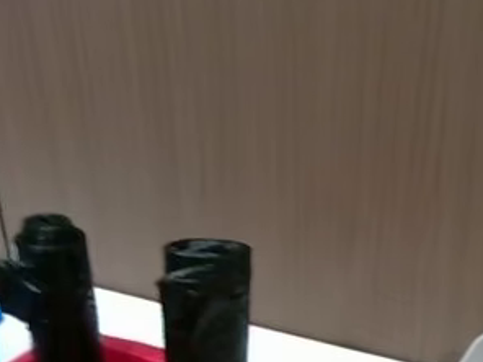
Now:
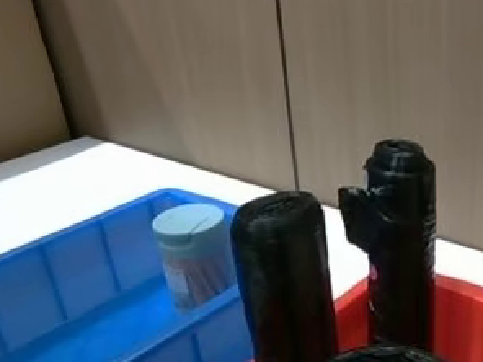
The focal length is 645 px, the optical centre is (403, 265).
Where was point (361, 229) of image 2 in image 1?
[14, 300]
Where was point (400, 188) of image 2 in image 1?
[49, 260]
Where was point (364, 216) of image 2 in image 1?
[13, 288]
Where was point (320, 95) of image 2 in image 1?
[25, 164]
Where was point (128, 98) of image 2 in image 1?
out of view
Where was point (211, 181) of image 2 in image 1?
out of view
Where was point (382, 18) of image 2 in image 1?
[79, 93]
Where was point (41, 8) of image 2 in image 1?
out of view
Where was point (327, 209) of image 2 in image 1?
hidden
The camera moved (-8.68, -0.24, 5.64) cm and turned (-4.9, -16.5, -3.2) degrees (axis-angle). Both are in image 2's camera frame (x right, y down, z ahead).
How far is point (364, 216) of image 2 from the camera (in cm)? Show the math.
Same point in image 1: (13, 288)
Lens distortion: small
With the camera's turn undone = (13, 288) rotated by (4.9, 16.5, 3.2) degrees = (235, 218)
Shift in x = 235 - 364 = -129 px
Pixels from centre = 235 - 403 = -168 px
Depth = (focal length · move right - pixels from centre · move ahead) / shift = (645 · (-8.68) - (-168) · 5.64) / (-129) = (-5598.6 - (-947.52)) / (-129) = -4651.08 / (-129) = 36.1 cm
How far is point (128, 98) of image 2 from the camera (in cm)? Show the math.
Same point in image 1: out of view, so can't triangulate
Estimated depth ≈ 76.9 cm
